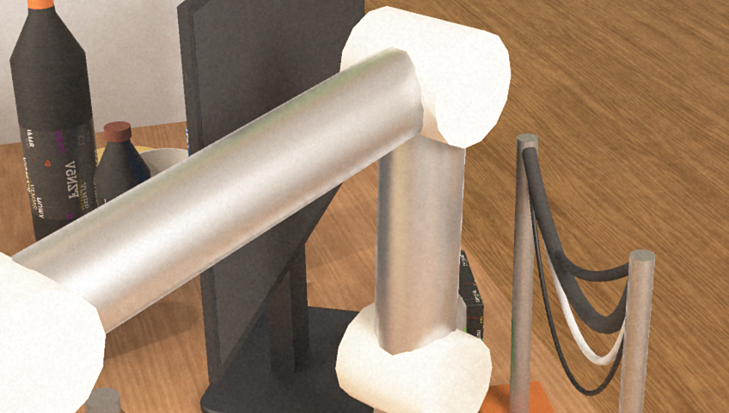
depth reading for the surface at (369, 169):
1.84 m
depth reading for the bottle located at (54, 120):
1.57 m
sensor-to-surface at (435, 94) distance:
0.96 m
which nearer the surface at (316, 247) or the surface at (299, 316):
the surface at (299, 316)
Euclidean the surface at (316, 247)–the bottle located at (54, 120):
0.35 m
